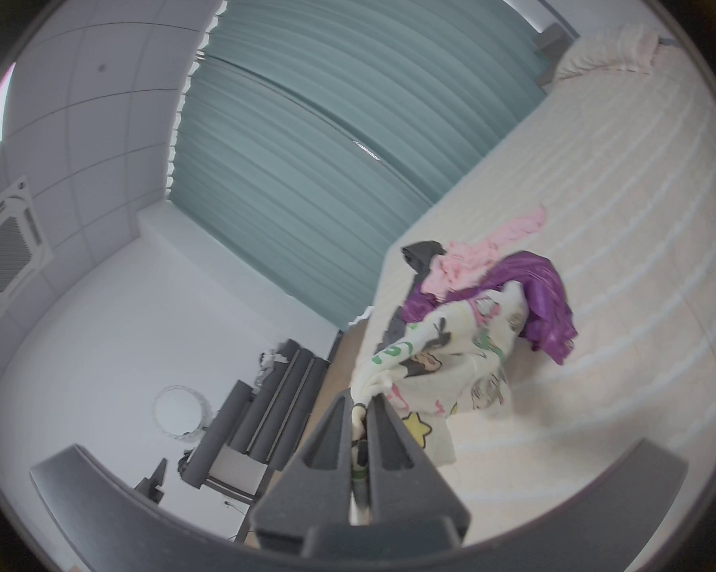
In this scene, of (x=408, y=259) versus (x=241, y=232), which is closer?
(x=408, y=259)

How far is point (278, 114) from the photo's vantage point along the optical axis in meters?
1.191

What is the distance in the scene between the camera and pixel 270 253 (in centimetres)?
203.1

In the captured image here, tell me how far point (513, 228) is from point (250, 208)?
203.3cm

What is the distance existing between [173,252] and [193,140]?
1207 millimetres

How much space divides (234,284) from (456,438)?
2250mm

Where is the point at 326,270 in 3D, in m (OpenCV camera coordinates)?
(-0.314, -0.156, 2.009)

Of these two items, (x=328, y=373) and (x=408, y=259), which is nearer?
(x=408, y=259)

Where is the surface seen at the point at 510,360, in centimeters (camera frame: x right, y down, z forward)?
(25.1, 12.2, 27.8)

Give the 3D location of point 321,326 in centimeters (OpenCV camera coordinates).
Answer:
(-42.5, 47.5, 234.3)

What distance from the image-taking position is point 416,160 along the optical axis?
4.055 ft

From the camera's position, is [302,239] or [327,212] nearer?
[327,212]

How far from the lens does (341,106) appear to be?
1.103 meters

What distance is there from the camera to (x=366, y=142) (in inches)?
48.54

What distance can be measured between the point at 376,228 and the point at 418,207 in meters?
0.370

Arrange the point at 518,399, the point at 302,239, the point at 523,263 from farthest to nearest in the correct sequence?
the point at 302,239 → the point at 523,263 → the point at 518,399

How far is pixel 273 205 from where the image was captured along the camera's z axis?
66.53 inches

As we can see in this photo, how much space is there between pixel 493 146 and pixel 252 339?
9.208ft

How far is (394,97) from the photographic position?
3.330ft

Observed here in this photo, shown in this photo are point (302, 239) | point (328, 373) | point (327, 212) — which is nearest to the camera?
point (327, 212)

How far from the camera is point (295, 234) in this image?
1.833m

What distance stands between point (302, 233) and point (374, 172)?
2.767 feet

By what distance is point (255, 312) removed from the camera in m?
1.953
